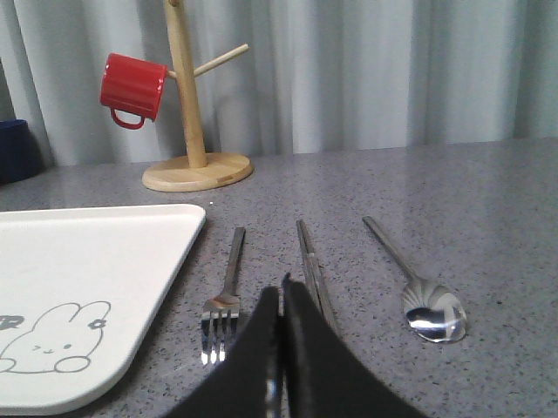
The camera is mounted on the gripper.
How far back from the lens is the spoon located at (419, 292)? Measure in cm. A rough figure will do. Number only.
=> 30
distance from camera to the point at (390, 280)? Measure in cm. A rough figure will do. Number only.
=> 32
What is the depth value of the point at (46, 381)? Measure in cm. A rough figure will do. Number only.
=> 24
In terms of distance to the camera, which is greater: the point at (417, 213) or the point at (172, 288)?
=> point at (417, 213)
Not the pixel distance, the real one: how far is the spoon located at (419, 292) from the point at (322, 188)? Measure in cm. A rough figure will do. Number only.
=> 23
